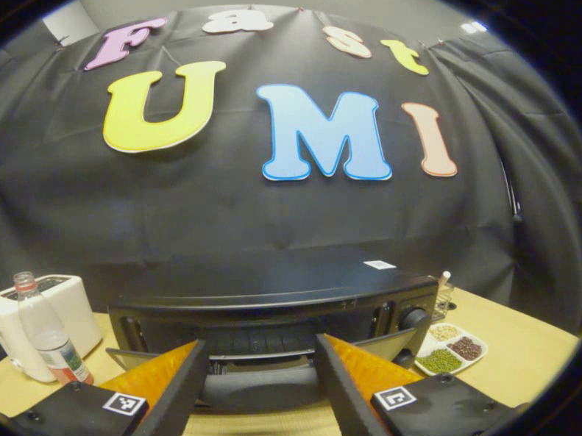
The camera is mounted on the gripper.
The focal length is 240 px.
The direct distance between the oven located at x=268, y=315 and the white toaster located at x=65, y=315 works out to 356 mm.
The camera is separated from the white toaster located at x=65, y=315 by 217 mm.
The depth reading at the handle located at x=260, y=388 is 118 mm.
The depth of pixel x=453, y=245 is 667 mm.
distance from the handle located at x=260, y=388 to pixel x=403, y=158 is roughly 707 mm
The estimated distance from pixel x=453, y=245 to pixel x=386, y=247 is 314 mm.
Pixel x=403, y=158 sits 630 mm from the camera.
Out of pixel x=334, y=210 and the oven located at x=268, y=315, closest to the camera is the oven located at x=268, y=315.
